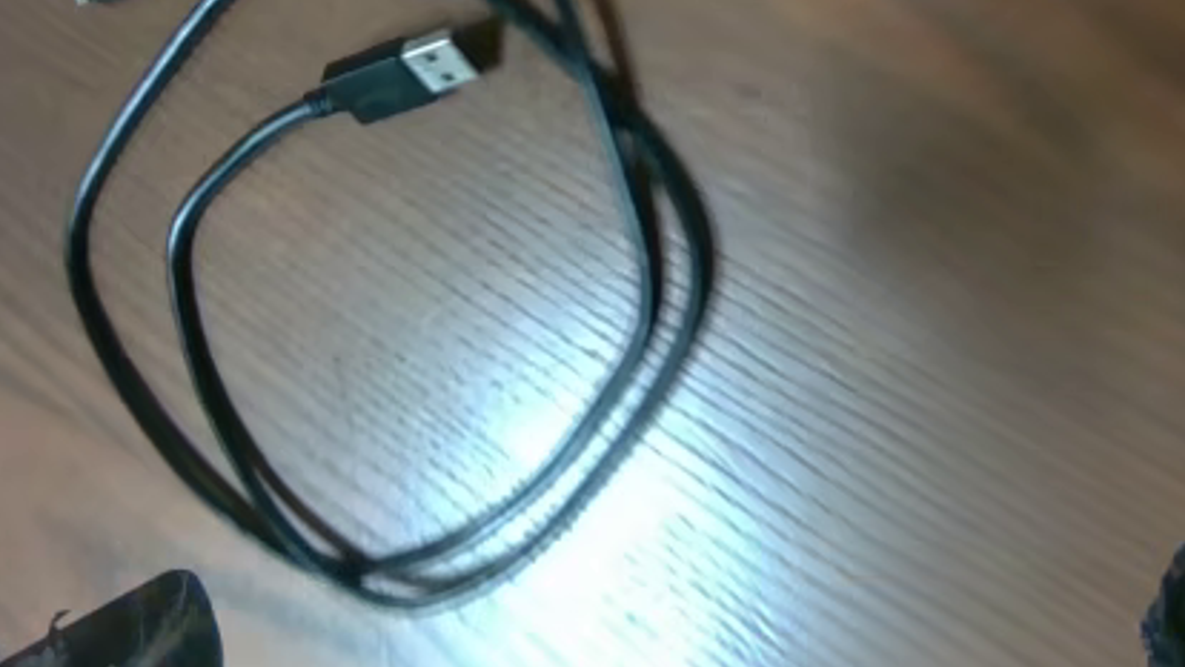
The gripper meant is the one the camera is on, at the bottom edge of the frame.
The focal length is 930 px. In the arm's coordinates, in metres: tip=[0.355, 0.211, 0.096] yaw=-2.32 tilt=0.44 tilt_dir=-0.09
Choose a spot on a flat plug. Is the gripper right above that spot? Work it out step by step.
Flat plug: pixel (410, 72)
Where the gripper would land: (800, 444)
Offset right in the picture ~ -0.082 m
Offset up in the picture ~ 0.078 m
Picture right, in the arm's axes = (cos(yaw), sin(yaw)) = (cos(-2.32), sin(-2.32)) = (-0.681, -0.732)
Picture up, in the arm's axes = (-sin(yaw), cos(yaw)) = (0.732, -0.681)
Move = offset right * picture right + offset up * picture up = -0.082 * (-0.681, -0.732) + 0.078 * (0.732, -0.681) = (0.113, 0.007) m
Target = tip + move = (0.355, 0.211) + (0.113, 0.007) = (0.468, 0.218) m
Distance to move = sqrt(0.113**2 + 0.007**2) = 0.113 m
Lined up (within 0.02 m)? 0.113 >= 0.02, so no
